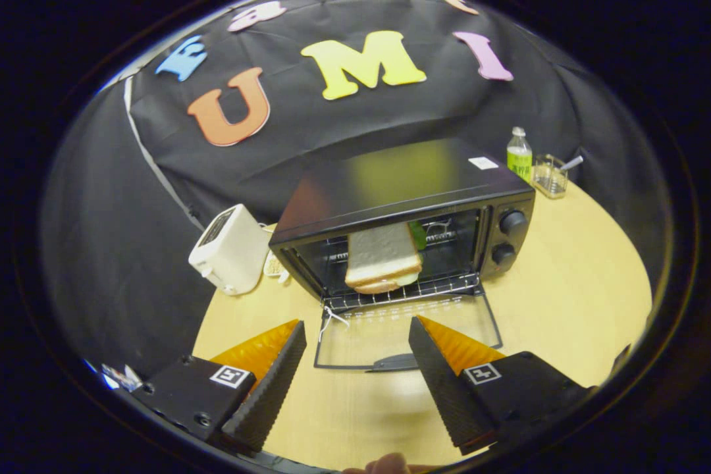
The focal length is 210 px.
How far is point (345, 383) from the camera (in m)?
0.236
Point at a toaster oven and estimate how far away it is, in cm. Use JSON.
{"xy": [434, 185], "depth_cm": 23.0}
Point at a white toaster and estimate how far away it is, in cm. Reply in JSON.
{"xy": [230, 251], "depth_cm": 41.6}
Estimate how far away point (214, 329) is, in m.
0.370
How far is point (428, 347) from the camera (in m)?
0.102
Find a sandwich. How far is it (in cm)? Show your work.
Pixel: (385, 261)
Edges: (348, 267), (417, 251)
Span in pixels = sqrt((417 - 348)^2 + (267 - 251)^2) = 71 px
Physical span: about 9.4 cm
Depth = focal length * physical span / span in pixels = 210 * 9.4 / 71 = 27.8 cm
